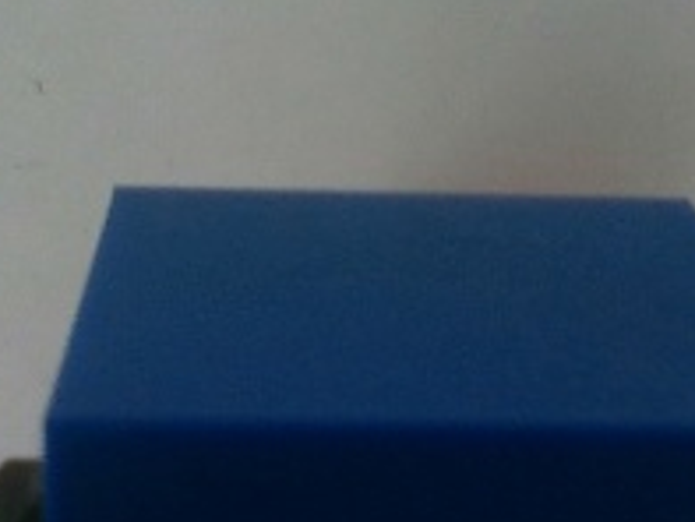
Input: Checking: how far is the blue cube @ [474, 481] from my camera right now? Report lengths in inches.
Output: Depth: 4.2 in.
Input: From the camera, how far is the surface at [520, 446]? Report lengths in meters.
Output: Roughly 0.107 m from the viewpoint.
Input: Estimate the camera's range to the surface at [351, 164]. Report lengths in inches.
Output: About 9.9 in from the camera.
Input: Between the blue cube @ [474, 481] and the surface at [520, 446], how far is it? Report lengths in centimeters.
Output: Roughly 0.4 cm.
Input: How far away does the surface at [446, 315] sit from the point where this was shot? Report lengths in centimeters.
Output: I'd estimate 13.1 cm.
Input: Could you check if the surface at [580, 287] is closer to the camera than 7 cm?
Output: No.
